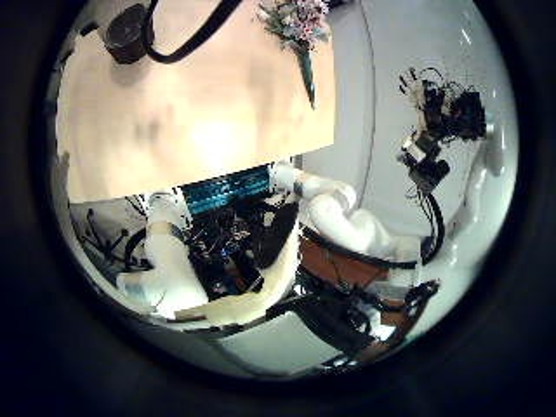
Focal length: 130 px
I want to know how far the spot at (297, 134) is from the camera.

Close to 0.553m.

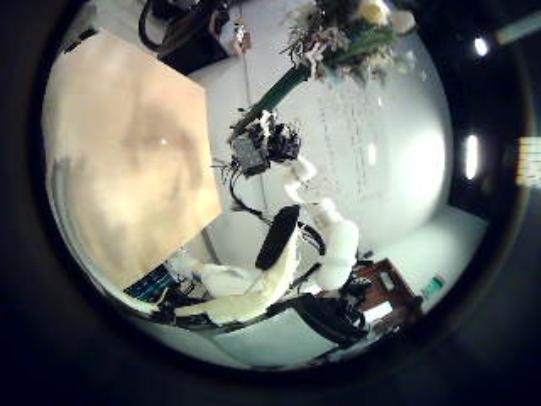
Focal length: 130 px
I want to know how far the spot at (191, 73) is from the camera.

Close to 1.308m.

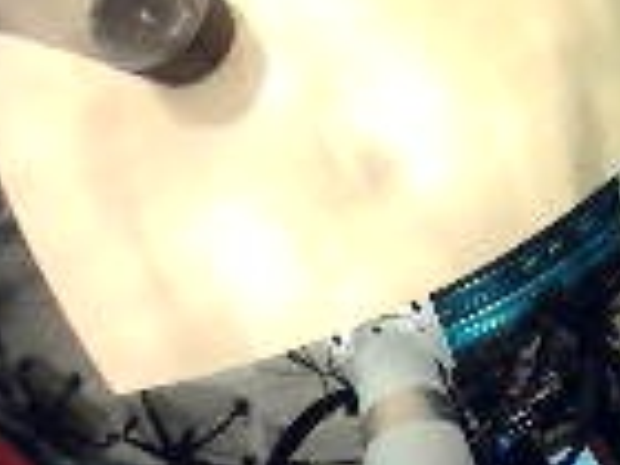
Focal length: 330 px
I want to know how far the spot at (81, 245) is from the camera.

Close to 0.363m.

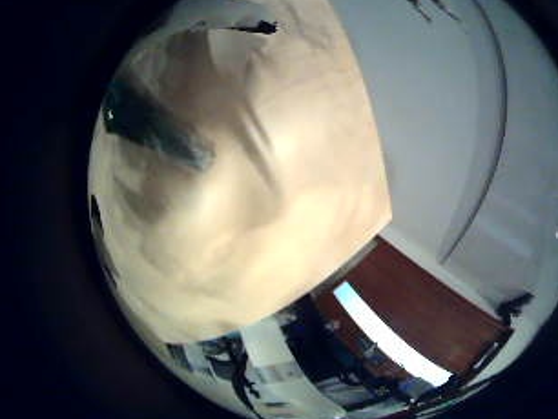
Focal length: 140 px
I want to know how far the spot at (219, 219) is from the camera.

Close to 0.108m.

